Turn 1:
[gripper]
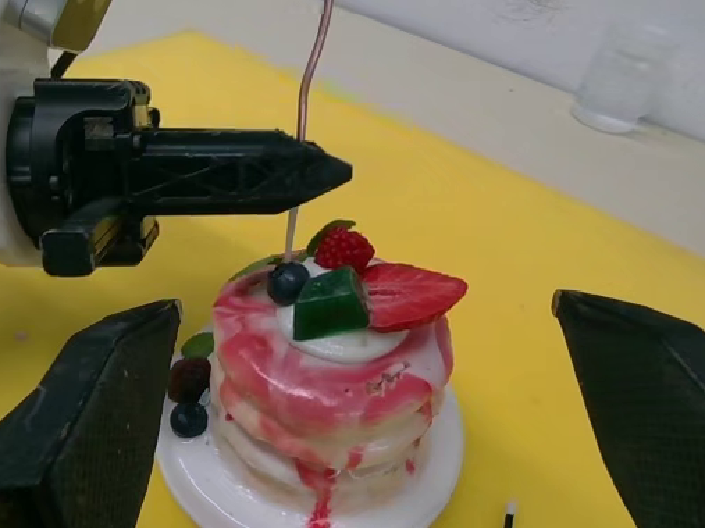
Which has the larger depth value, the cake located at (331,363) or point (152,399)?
the cake located at (331,363)
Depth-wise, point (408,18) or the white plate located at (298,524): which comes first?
the white plate located at (298,524)
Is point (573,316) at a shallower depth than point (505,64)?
yep
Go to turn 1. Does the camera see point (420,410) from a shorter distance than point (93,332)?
nope
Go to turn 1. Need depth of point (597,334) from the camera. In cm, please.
roughly 9.2 centimetres
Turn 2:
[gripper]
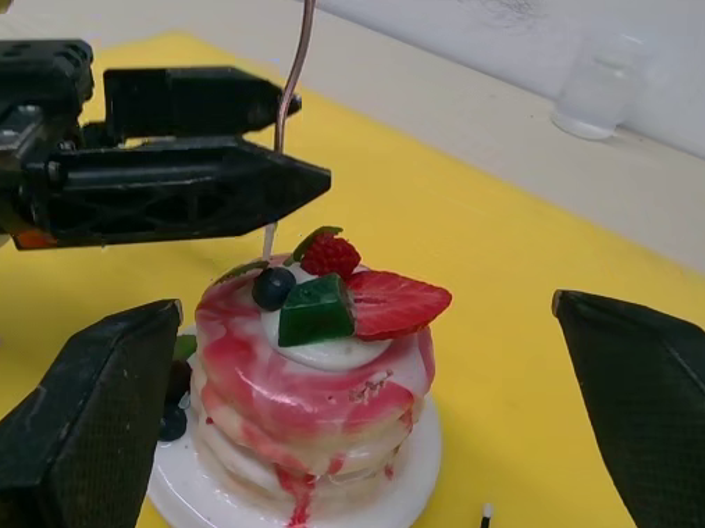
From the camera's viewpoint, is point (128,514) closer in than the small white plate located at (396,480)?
yep
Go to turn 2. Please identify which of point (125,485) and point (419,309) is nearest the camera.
point (125,485)
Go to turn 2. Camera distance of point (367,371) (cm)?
roughly 16.8 centimetres
